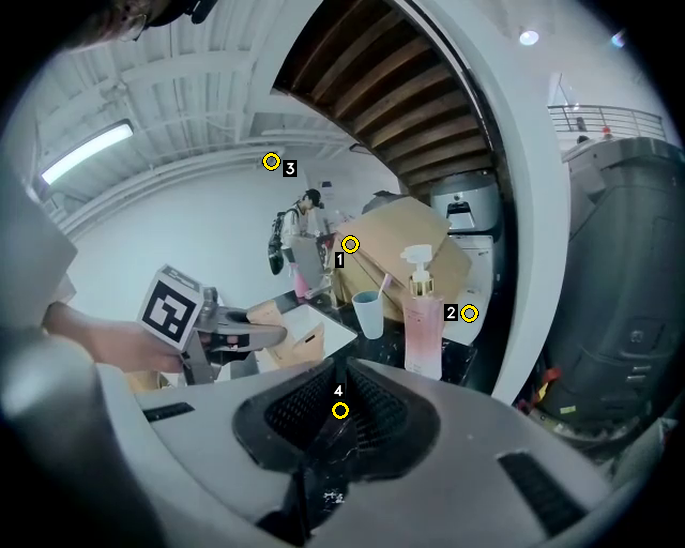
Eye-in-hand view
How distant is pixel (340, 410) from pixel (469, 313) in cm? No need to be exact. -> 61 centimeters.
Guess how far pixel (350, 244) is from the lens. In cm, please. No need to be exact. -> 48 centimeters.
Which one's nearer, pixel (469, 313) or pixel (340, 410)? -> Pixel (340, 410).
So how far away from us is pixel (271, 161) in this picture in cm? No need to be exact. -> 216 centimeters.
